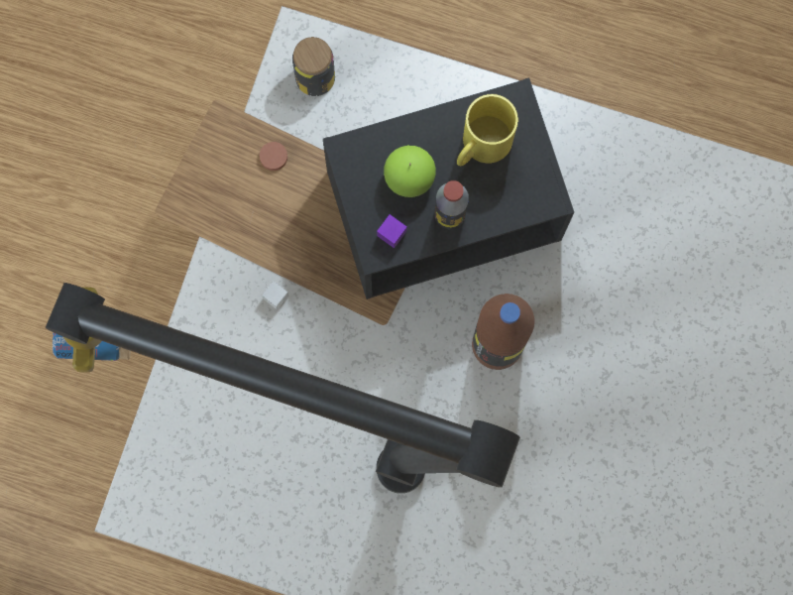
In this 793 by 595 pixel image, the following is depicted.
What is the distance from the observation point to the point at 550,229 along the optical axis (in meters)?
2.95

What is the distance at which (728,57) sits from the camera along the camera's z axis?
388.5cm

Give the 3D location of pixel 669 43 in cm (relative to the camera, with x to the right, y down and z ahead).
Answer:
(62.0, -57.7, 389.0)

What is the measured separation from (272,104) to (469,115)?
0.45 metres

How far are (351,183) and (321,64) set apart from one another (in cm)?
24.9

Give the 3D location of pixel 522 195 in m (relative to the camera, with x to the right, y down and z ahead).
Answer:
(0.203, -0.164, 2.759)

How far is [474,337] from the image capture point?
9.341 ft

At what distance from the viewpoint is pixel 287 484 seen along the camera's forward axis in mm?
2883

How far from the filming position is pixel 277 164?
296.9 cm

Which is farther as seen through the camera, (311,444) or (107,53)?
(107,53)

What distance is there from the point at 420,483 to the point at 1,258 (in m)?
1.35

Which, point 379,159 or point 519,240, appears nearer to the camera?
point 379,159

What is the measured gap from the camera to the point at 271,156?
297.1 centimetres

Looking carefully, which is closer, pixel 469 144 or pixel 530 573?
pixel 469 144

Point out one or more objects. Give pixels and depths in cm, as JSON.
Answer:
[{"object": "cap", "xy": [274, 156], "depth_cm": 297.1}, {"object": "cube", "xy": [392, 231], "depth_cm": 271.2}]

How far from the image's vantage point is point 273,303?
2907 mm

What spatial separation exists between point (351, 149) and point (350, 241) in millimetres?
184

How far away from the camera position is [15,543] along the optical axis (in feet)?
12.06
